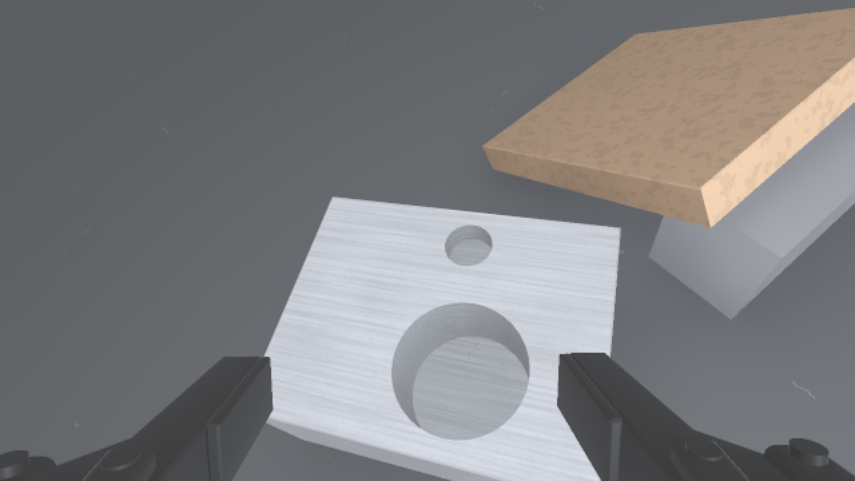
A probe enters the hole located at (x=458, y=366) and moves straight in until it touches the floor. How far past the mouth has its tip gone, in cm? 3
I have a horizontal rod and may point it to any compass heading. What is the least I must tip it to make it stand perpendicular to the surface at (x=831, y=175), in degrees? 90
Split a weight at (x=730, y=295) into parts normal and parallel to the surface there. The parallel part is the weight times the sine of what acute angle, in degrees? 90
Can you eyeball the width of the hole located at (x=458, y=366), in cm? 4
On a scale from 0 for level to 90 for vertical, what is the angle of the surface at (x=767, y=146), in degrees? 60
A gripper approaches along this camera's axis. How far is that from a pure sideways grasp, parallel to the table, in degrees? 56
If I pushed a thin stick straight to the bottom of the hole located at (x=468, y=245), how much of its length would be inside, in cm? 1
